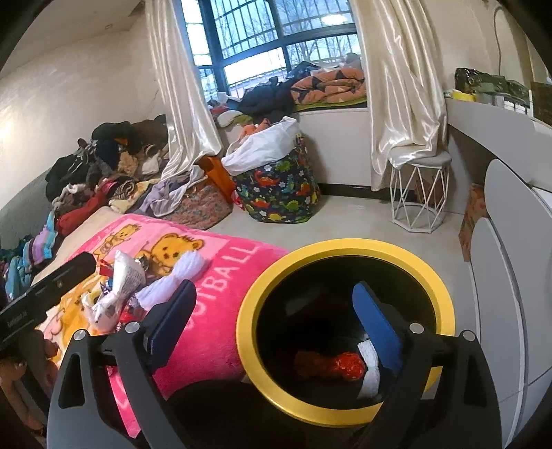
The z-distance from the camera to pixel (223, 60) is 1.972 metres.
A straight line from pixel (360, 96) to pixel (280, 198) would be 0.814 metres long.
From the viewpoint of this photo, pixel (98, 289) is 0.347 metres away.
